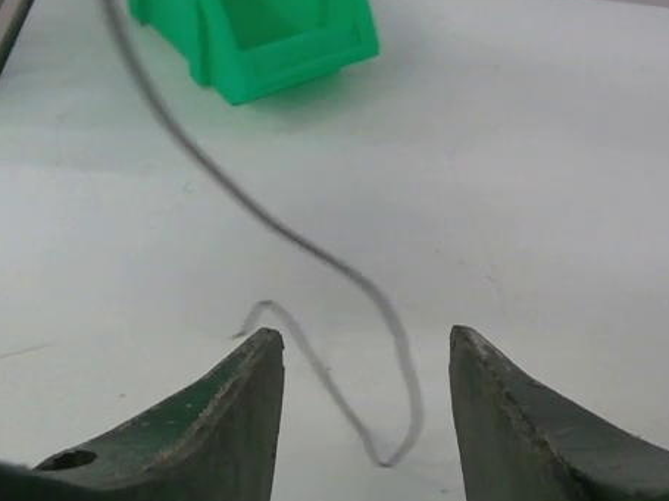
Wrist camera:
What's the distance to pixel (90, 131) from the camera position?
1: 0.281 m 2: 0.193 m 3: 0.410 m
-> 3
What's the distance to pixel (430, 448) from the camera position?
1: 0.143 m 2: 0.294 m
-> 2
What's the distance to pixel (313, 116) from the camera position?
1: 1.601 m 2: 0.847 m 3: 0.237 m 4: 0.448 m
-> 4
